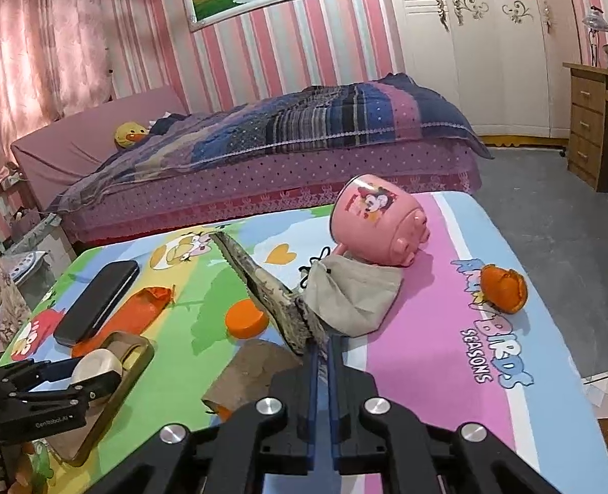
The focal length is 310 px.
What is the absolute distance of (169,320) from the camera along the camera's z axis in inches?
11.66

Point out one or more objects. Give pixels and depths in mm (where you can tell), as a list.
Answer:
- table (420, 362): 190 mm
- printed wrapper (268, 294)

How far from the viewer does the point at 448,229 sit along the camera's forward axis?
309 mm

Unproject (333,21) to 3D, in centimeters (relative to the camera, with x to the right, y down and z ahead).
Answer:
(23.3, -203.8, 226.7)

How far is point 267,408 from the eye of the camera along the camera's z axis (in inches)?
2.94

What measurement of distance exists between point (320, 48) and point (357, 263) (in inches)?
111.83

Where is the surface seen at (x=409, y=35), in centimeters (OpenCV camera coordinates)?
(71.6, -151.2, 174.8)

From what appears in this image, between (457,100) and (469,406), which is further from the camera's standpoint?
(457,100)

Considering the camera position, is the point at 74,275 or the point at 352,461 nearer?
the point at 352,461

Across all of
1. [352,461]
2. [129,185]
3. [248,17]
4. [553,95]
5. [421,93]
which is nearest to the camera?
[352,461]

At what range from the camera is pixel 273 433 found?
0.070 metres

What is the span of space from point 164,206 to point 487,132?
224.8 cm

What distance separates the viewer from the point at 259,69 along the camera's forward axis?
103.43 inches

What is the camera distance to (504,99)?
1809 millimetres

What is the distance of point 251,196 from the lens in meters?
1.126

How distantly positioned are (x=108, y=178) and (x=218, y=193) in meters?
0.653

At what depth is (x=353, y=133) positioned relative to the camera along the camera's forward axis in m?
0.941

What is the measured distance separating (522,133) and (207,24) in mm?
3019
